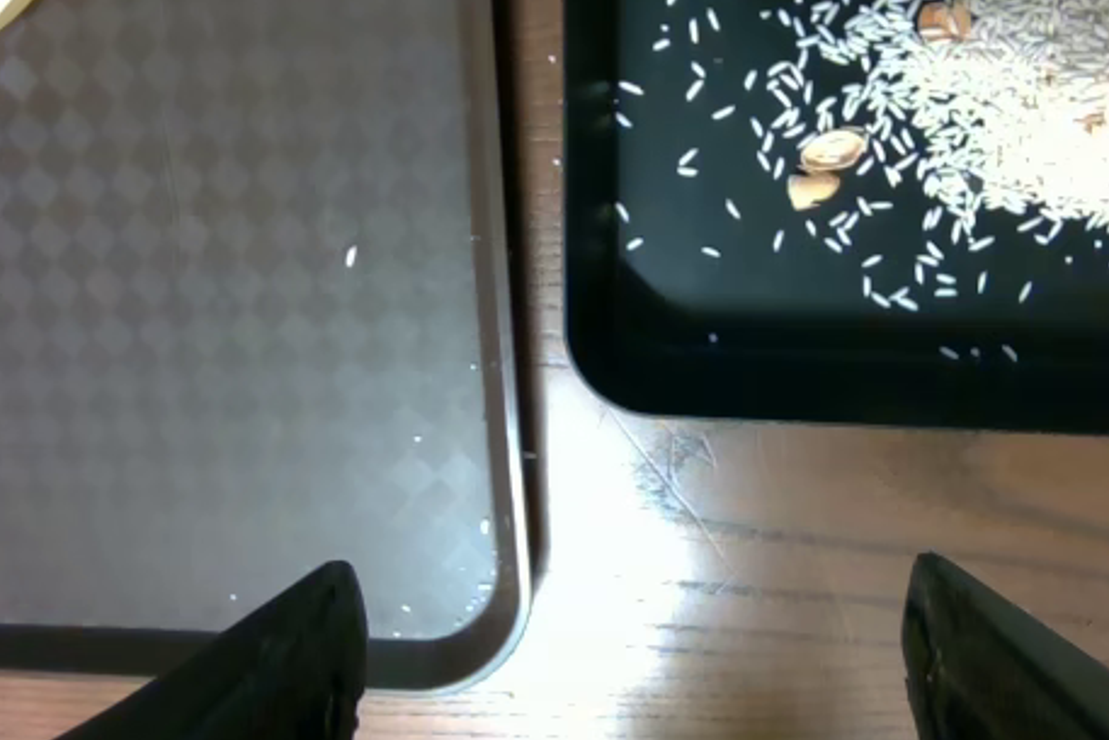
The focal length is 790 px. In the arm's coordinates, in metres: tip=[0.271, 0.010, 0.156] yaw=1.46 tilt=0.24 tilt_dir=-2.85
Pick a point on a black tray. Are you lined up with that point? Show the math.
Black tray: at (748, 333)
Spot straight below the gripper: (670, 341)
Gap right in the image ≈ 0.025 m
Gap up in the image ≈ 0.004 m
Image right, in the arm's axes = (cos(yaw), sin(yaw)) = (cos(1.46), sin(1.46)) = (0.111, 0.994)
Image up, in the arm's axes = (-sin(yaw), cos(yaw)) = (-0.994, 0.111)
Move = gap right * image right + gap up * image up = 0.025 * (0.111, 0.994) + 0.004 * (-0.994, 0.111) = (-0.001, 0.025) m
New position = tip + move = (0.271, 0.010) + (-0.001, 0.025) = (0.270, 0.035) m
Distance to move = sqrt((-0.001)^2 + 0.025^2) = 0.025 m
Lined up (within 0.02 m)? 0.025 >= 0.02, so no
